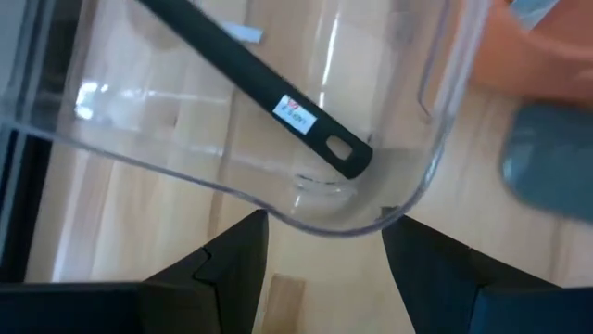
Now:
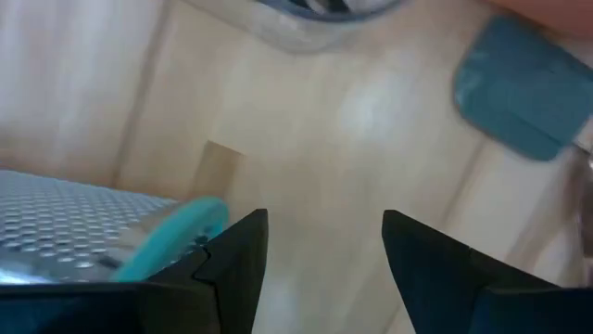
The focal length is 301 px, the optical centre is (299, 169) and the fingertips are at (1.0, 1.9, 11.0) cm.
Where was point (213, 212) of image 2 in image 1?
out of view
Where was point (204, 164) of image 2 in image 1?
[273, 297]
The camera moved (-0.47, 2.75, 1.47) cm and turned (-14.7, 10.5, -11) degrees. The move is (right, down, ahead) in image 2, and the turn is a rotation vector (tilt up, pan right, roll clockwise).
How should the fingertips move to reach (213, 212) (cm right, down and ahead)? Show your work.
Match in image 1: out of view, so can't triangulate
Depth ≈ 15.5 cm
Right of the camera = (x − centre x) × depth / focal length = (213 − 299) × 15.5 / 301 = -4.4 cm
Down from the camera = (y − centre y) × depth / focal length = (212 − 169) × 15.5 / 301 = 2.2 cm
Offset = (right, down, depth) − fingertips = (-4.4, 2.2, 15.5) − (1.0, 1.9, 11.0) = (-5.4, 0.3, 4.5) cm
Is that point where the fingertips would close? no
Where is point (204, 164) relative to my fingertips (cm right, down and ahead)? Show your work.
Match in image 1: (273, 297)
Lens distortion: small
Without the rotation = (273, 297) rotated by (14.7, -10.5, 11) degrees = (203, 204)
Shift in y = 204 − 164 = 40 px
Pixels from centre = 204 − 169 = 35 px
Depth = (focal length × move down − pixels from centre × move ahead) / shift = (301 × 2.75 − 35 × 1.47) / 40 = (827.75 − 51.45) / 40 = 776.3 / 40 = 19.4 cm
Right of the camera = (x − centre x) × depth / focal length = (204 − 299) × 19.4 / 301 = -6.1 cm
Down from the camera = (y − centre y) × depth / focal length = (164 − 169) × 19.4 / 301 = -0.3 cm
Offset = (right, down, depth) − fingertips = (-6.1, -0.3, 19.4) − (1.0, 1.9, 11.0) = (-7.1, -2.2, 8.4) cm
Is that point where the fingertips would close? no
